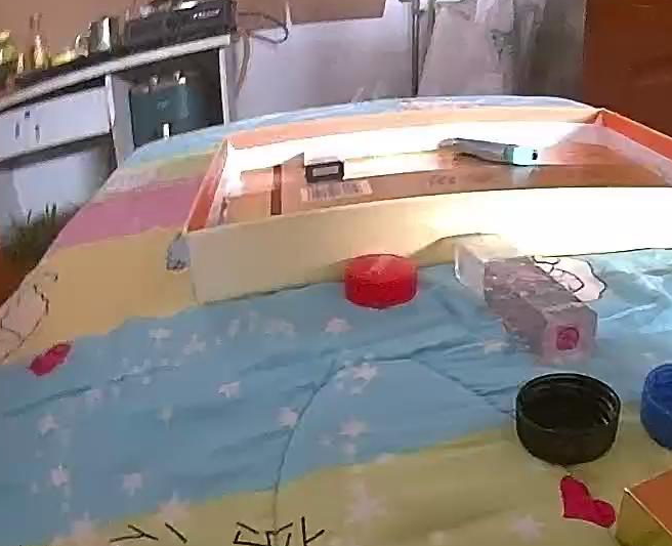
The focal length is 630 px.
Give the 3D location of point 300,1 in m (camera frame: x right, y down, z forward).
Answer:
(-0.179, -0.968, 2.092)

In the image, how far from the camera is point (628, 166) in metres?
0.413

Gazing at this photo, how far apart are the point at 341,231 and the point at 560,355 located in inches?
4.33

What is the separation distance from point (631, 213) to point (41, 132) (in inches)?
68.89

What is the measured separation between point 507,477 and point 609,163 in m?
0.334

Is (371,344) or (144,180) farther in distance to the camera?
(144,180)

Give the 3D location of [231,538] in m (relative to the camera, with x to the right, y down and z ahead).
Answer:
(-0.029, 0.064, 0.148)

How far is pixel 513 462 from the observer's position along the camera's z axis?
0.527 feet

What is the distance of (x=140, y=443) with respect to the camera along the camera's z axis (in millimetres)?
189

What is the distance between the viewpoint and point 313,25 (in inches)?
83.44

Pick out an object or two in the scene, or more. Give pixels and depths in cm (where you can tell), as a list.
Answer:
- clear box [539, 308]
- red cap [381, 281]: 25.1 cm
- orange-rimmed tray [475, 234]: 27.5 cm

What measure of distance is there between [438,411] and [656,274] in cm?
14.2

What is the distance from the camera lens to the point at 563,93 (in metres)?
1.653

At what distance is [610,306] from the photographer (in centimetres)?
23.3

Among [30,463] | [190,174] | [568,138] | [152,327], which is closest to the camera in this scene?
[30,463]

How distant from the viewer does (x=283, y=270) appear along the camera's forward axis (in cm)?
27.4

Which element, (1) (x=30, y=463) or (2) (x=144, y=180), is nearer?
(1) (x=30, y=463)

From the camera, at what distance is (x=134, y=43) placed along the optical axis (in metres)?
1.599
